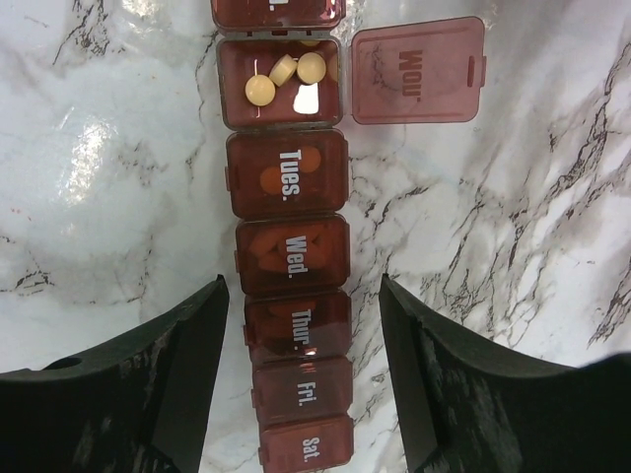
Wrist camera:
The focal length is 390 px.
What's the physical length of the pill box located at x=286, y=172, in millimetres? I'd say 40 millimetres.
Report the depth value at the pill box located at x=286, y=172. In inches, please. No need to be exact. About 5 inches from the camera.
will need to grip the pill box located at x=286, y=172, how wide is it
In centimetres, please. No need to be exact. 3 centimetres or so.
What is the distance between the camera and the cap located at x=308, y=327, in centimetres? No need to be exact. I'd say 14 centimetres.
